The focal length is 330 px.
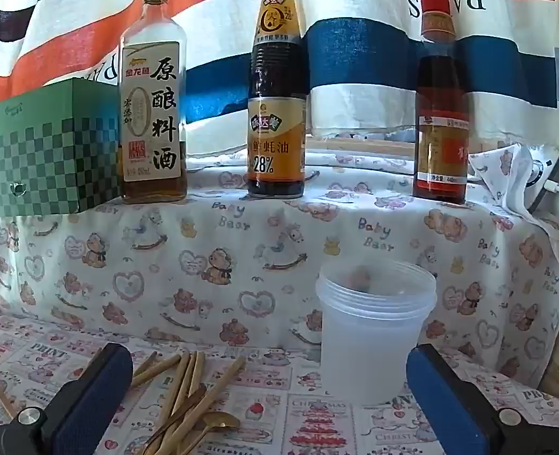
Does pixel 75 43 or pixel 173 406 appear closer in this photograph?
pixel 173 406

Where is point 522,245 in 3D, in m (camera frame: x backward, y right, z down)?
(-0.276, 0.256, 0.014)

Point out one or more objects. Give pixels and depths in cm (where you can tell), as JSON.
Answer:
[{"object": "clear plastic cup", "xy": [370, 334]}, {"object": "gold spoon", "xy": [217, 423], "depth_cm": 20.8}]

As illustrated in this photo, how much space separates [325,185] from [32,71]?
42.0 cm

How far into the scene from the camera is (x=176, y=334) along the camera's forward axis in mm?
318

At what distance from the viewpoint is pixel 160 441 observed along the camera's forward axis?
0.608 feet

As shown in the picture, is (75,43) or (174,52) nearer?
(174,52)

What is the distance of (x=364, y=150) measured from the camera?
0.426m

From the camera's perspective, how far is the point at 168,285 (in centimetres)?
30.9

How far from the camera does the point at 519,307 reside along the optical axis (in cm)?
29.9

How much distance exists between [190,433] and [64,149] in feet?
0.889

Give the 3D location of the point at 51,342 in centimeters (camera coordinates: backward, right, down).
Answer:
(-28.9, -25.8, 12.6)

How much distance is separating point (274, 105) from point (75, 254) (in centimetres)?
25.5

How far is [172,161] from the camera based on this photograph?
1.004 ft

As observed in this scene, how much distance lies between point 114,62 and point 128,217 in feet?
0.690

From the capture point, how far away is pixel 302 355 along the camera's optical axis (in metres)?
0.311

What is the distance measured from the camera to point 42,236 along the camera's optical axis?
298 mm

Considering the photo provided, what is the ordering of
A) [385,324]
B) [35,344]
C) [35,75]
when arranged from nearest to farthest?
[385,324] < [35,344] < [35,75]
